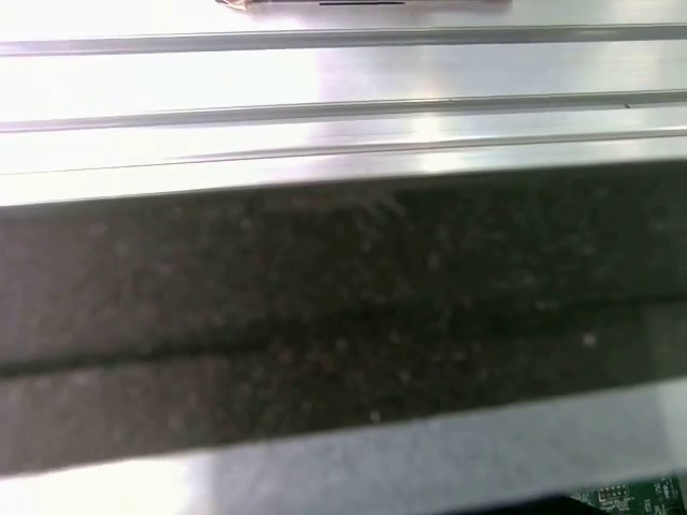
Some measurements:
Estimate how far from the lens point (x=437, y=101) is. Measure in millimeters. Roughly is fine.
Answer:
217 mm
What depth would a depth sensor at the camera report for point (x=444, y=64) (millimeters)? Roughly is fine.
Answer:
219 mm
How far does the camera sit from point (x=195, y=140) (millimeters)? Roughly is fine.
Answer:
201 mm
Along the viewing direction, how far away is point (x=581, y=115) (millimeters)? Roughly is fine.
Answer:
225 mm
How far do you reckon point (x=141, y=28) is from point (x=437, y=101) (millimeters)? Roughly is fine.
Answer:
150 mm
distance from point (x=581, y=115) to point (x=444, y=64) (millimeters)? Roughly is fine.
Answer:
79 mm
